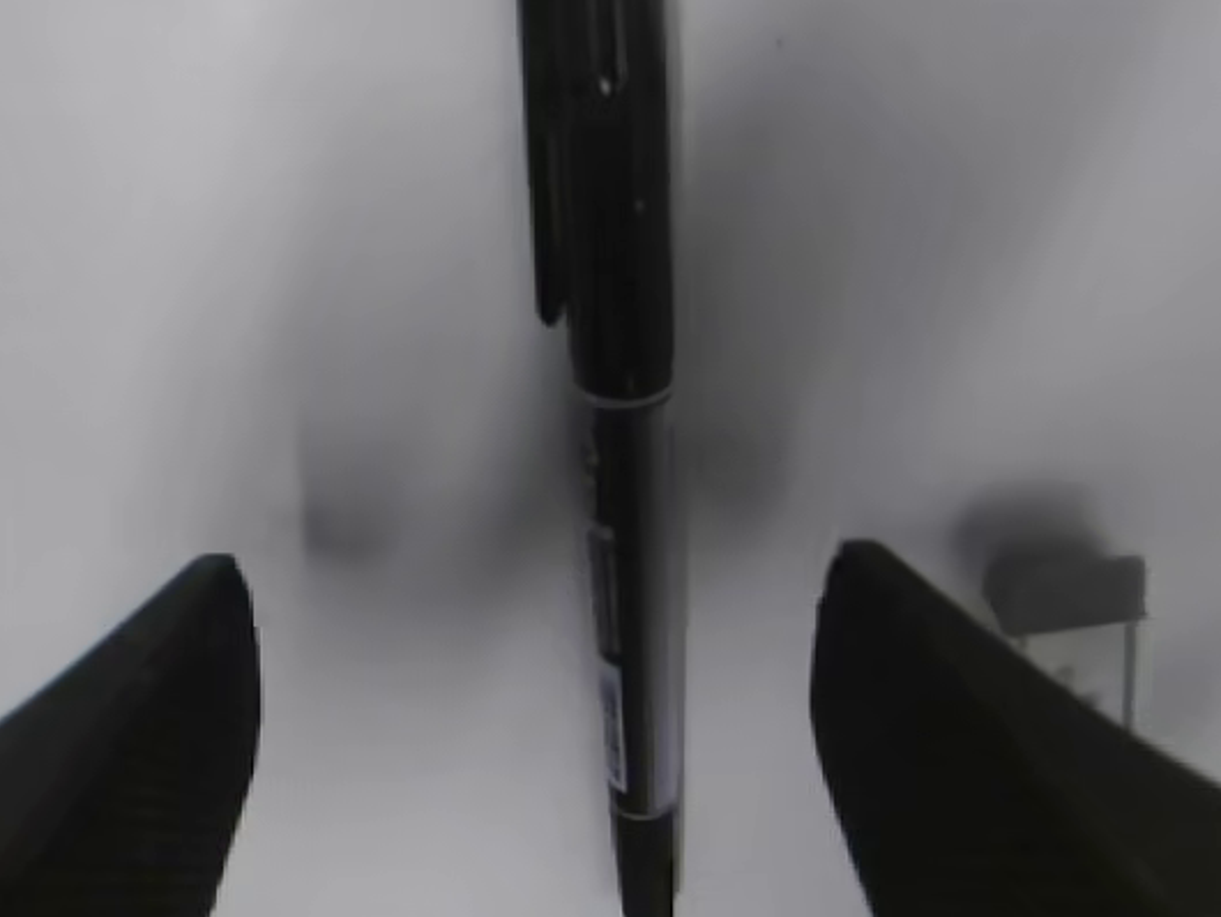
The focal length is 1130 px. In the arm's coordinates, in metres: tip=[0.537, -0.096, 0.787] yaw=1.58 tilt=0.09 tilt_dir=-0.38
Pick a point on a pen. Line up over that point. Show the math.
Pen: at (618, 420)
Going straight down, the gripper lands at: (544, 541)
Gap right in the image ~ 0.007 m
Gap up in the image ~ 0.022 m
Image right, in the arm's axes = (cos(yaw), sin(yaw)) = (cos(1.58), sin(1.58)) = (-0.009, 1.000)
Image up, in the arm's axes = (-sin(yaw), cos(yaw)) = (-1.000, -0.009)
Move = gap right * image right + gap up * image up = 0.007 * (-0.009, 1.000) + 0.022 * (-1.000, -0.009) = (-0.022, 0.007) m
Target = tip + move = (0.537, -0.096) + (-0.022, 0.007) = (0.515, -0.089) m
Length of the move = sqrt((-0.022)**2 + 0.007**2) = 0.023 m
Lined up before the move (within 0.02 m)? 0.023 >= 0.02, so no
